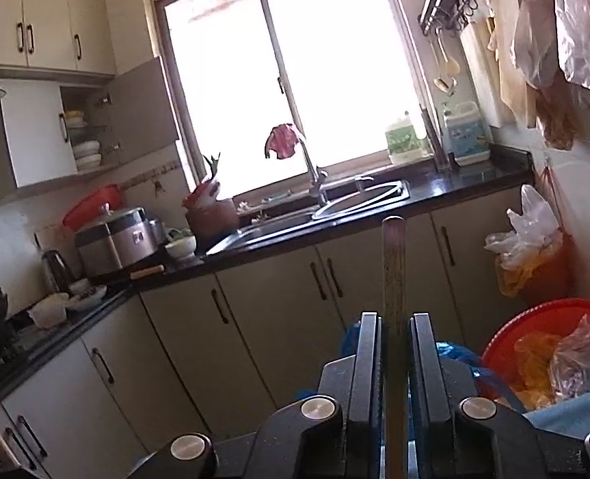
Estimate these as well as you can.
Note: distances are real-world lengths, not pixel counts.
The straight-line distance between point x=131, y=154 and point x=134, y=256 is 0.70 m.
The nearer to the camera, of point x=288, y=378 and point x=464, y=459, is point x=464, y=459.
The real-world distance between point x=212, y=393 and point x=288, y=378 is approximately 0.35 m.
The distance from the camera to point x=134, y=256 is 1.53 m.
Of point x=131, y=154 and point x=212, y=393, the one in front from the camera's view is point x=212, y=393.
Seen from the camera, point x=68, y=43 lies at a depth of 1.56 m.
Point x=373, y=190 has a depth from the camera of 1.58 m.
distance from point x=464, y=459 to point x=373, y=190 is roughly 1.56 m
